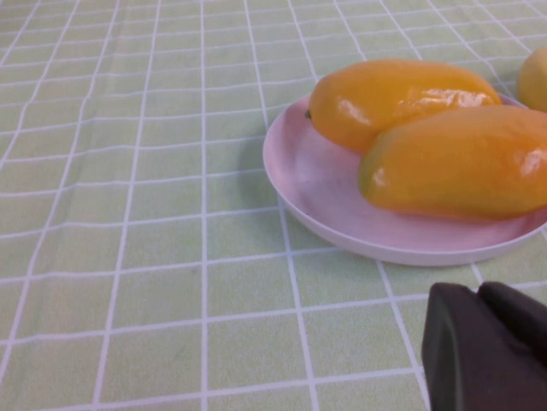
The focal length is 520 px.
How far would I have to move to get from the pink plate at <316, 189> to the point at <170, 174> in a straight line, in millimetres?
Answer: About 102 mm
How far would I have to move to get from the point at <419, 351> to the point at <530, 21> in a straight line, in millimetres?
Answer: About 405 mm
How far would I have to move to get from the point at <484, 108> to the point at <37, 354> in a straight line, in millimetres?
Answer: About 270 mm
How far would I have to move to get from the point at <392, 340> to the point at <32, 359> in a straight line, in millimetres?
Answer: About 175 mm
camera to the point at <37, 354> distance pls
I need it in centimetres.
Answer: About 25.6 cm
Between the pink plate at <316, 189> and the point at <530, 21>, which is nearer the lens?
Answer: The pink plate at <316, 189>
